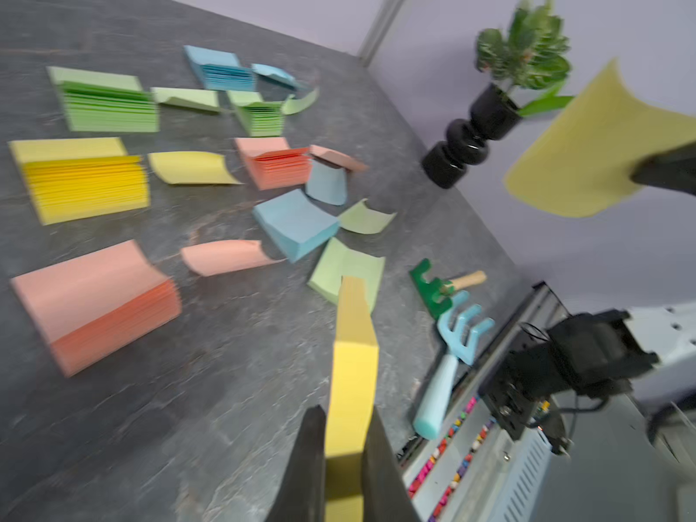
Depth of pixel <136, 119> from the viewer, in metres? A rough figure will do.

I'd say 0.30 meters.

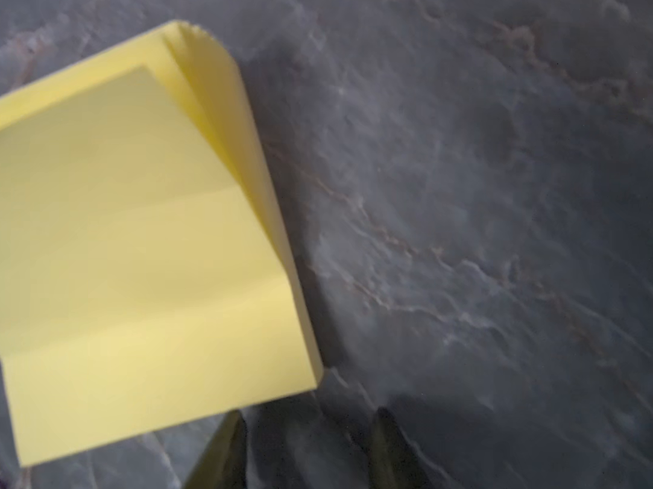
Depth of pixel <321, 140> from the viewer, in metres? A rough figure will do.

I'd say 0.10 meters.

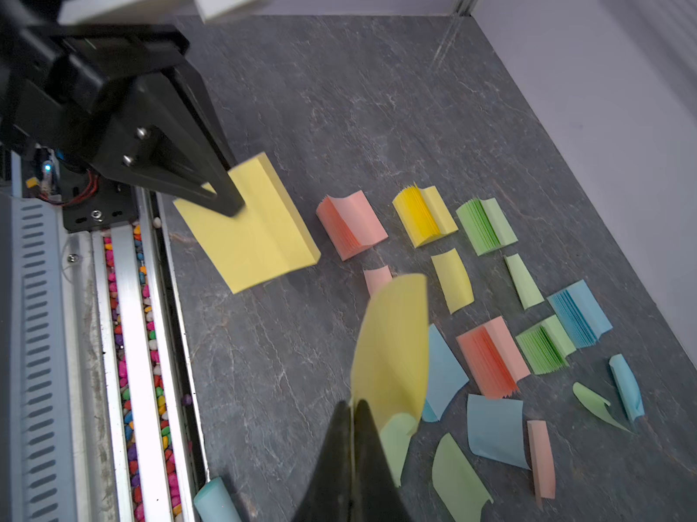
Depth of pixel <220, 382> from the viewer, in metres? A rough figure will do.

I'd say 0.32 meters.

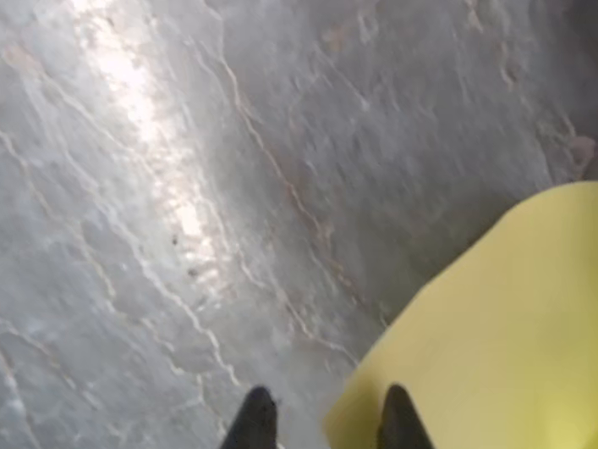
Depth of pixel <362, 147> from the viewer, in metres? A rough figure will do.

I'd say 0.11 meters.

